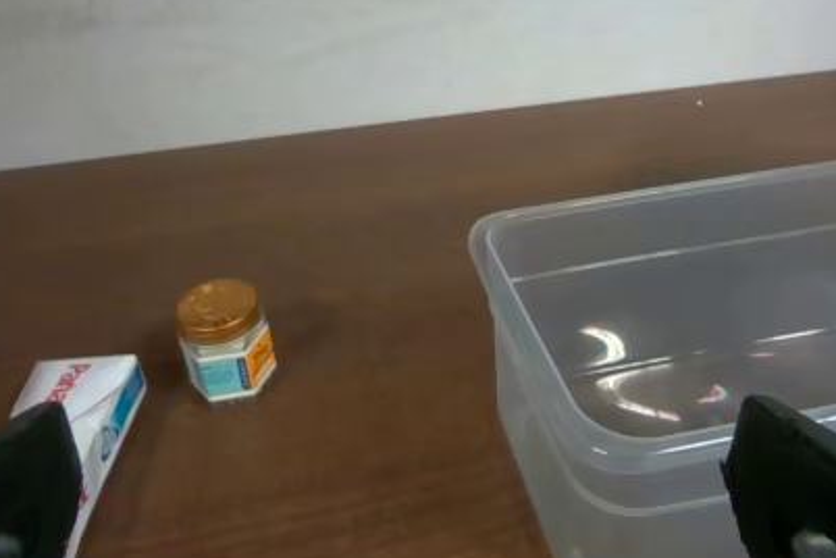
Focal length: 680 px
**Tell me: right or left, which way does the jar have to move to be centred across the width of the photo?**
Right

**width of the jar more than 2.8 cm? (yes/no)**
Yes

